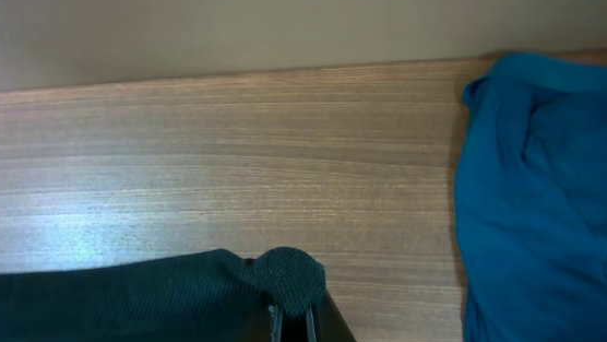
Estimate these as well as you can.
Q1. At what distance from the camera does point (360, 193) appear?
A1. About 369mm.

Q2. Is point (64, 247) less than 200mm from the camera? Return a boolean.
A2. False

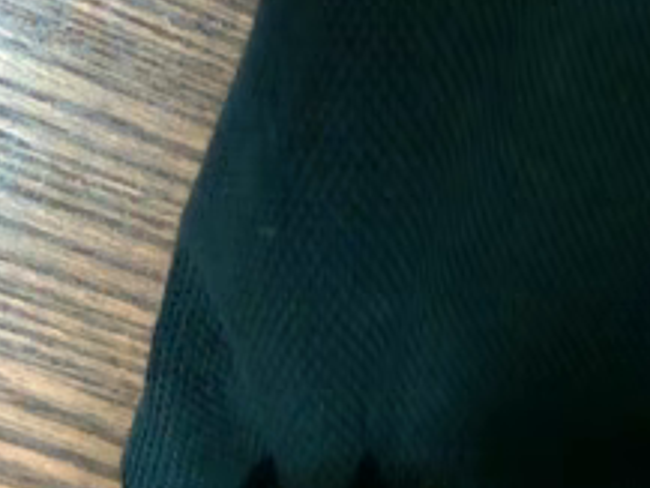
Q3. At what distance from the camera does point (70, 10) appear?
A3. About 81mm.

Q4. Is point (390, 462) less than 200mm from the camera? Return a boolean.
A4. True

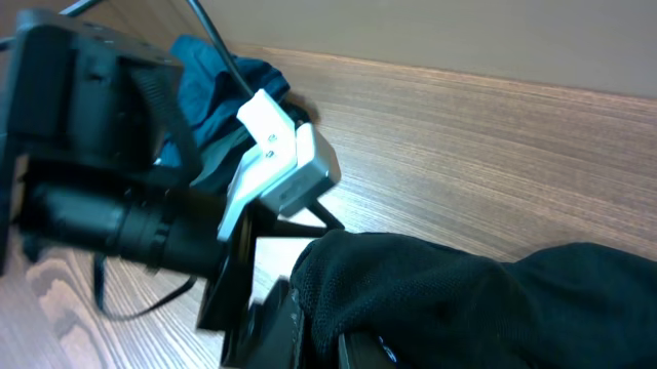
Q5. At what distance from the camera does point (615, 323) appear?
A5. About 279mm.

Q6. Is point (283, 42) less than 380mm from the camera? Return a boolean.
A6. False

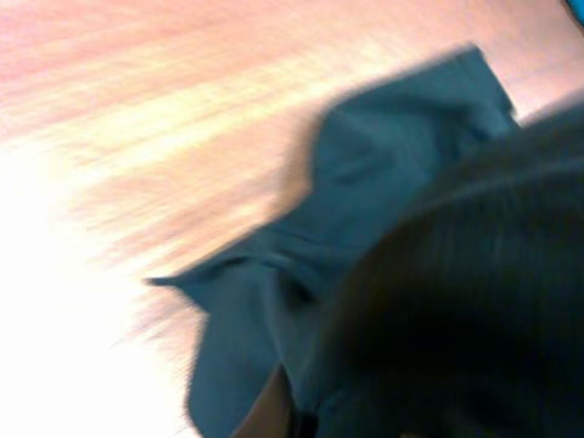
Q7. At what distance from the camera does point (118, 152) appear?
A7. About 258mm.

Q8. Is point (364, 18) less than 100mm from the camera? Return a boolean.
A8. False

